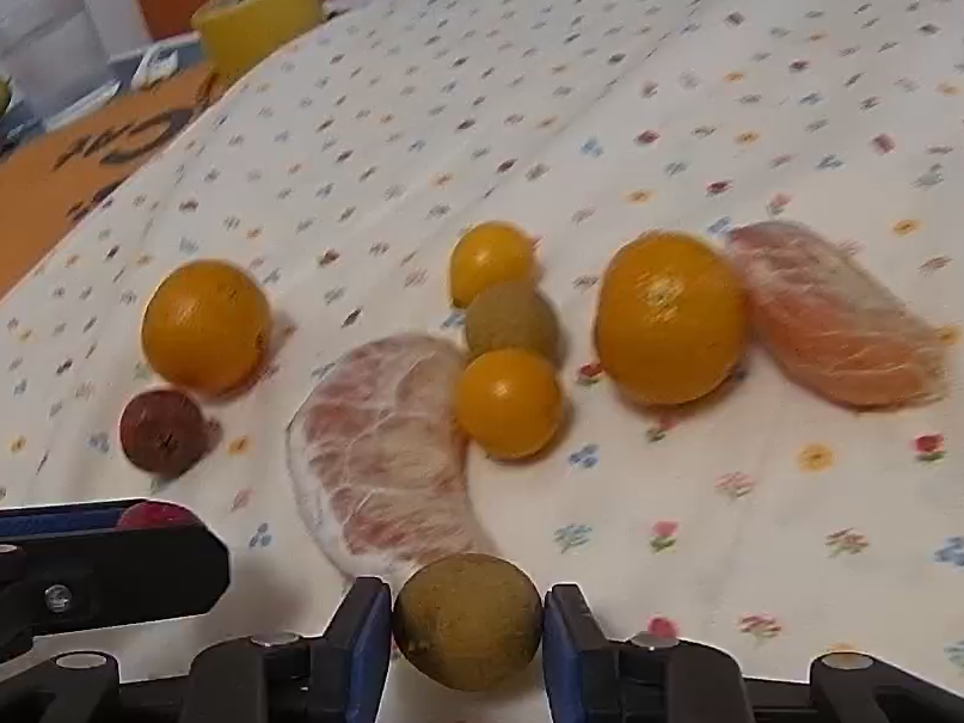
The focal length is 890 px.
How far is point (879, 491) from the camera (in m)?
0.173
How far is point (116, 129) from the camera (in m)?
0.556
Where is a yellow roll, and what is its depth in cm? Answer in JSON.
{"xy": [257, 16], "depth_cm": 49.2}
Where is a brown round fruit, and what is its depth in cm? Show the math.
Position in the image: (164, 432)
Endpoints: (164, 388), (164, 477)
Size in pixels = 477 - 388 = 89 px
True size: about 2.6 cm
Distance = focal length * true size / size in pixels = 890 * 2.6 / 89 = 26.0 cm
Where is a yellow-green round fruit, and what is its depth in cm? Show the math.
Position in the image: (470, 610)
Endpoints: (467, 553), (467, 691)
Size in pixels = 691 - 553 = 138 px
True size: about 2.3 cm
Distance = focal length * true size / size in pixels = 890 * 2.3 / 138 = 14.8 cm
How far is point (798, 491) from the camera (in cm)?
18.1
